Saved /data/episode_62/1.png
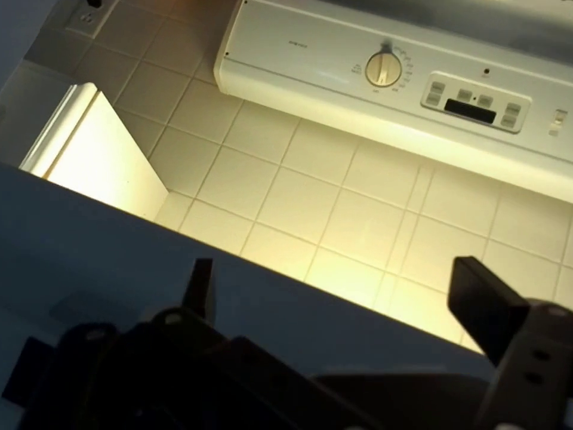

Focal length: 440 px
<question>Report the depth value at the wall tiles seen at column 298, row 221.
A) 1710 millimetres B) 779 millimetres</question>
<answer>B) 779 millimetres</answer>
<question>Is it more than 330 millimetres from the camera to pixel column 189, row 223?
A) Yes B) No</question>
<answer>A) Yes</answer>
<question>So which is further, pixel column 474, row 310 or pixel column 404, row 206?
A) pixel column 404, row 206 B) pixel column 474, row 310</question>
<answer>A) pixel column 404, row 206</answer>
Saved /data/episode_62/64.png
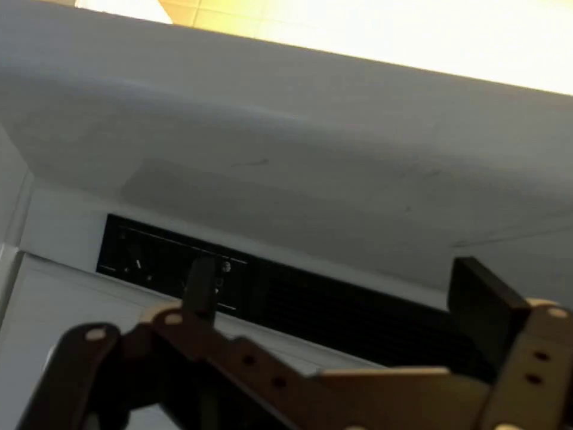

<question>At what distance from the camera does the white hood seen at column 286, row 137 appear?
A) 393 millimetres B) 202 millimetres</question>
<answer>B) 202 millimetres</answer>
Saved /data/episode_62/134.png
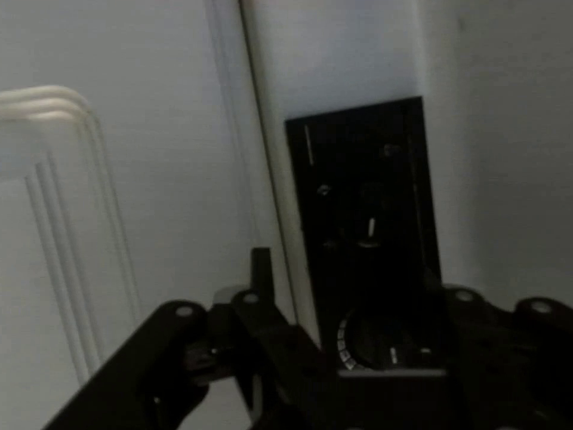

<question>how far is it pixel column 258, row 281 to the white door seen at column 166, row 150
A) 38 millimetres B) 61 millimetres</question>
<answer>B) 61 millimetres</answer>
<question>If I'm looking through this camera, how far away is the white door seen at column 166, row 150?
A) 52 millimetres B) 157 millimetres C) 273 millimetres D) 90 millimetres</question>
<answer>B) 157 millimetres</answer>
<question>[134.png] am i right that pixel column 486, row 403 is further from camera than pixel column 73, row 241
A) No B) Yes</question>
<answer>A) No</answer>
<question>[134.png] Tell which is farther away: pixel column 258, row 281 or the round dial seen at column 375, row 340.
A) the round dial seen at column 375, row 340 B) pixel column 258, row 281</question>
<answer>A) the round dial seen at column 375, row 340</answer>
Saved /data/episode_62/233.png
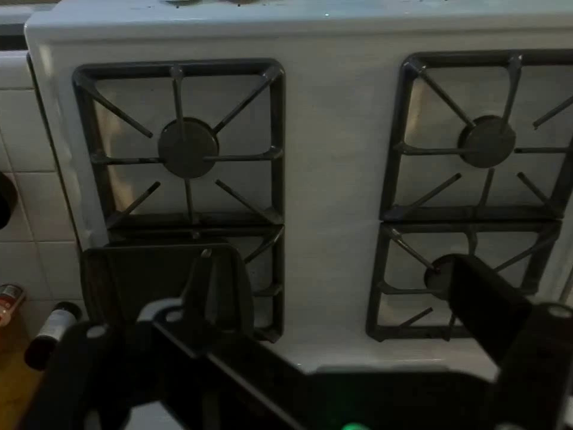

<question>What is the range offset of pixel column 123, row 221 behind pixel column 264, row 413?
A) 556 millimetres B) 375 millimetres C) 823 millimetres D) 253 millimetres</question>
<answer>A) 556 millimetres</answer>
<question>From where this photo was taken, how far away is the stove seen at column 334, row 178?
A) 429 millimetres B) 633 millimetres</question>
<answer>B) 633 millimetres</answer>
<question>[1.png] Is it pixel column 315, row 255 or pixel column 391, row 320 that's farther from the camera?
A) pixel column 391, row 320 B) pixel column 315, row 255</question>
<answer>B) pixel column 315, row 255</answer>
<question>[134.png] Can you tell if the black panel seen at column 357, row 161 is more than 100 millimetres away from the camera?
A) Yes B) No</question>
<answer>A) Yes</answer>
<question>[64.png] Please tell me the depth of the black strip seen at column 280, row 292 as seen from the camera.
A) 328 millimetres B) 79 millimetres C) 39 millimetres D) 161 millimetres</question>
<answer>A) 328 millimetres</answer>
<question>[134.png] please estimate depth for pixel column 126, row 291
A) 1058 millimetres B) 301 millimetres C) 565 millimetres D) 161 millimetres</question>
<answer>D) 161 millimetres</answer>
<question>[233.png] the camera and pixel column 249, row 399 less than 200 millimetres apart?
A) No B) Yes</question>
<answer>B) Yes</answer>
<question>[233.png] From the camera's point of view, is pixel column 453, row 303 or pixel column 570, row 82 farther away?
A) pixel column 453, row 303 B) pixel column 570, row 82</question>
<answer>B) pixel column 570, row 82</answer>
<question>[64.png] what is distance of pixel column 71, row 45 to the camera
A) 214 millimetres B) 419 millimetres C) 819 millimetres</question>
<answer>A) 214 millimetres</answer>
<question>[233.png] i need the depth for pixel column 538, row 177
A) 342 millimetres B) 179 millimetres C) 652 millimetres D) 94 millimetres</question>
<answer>C) 652 millimetres</answer>
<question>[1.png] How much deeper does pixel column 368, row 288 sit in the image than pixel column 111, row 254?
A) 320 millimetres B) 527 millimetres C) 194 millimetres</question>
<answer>B) 527 millimetres</answer>
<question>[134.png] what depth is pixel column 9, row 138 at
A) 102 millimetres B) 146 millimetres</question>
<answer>B) 146 millimetres</answer>
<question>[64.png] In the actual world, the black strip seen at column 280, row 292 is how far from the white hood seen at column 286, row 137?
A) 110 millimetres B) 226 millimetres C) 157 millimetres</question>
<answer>C) 157 millimetres</answer>
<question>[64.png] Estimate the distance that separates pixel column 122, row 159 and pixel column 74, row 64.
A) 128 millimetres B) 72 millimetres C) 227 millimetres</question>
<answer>B) 72 millimetres</answer>
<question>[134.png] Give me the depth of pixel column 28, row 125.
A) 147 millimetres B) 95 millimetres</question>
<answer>A) 147 millimetres</answer>
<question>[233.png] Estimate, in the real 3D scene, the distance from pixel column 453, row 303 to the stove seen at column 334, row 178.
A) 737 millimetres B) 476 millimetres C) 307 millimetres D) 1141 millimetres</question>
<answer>B) 476 millimetres</answer>
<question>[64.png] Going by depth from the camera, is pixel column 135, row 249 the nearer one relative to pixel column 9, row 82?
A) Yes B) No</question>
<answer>B) No</answer>
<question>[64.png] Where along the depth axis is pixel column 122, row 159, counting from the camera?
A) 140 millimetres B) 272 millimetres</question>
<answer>B) 272 millimetres</answer>
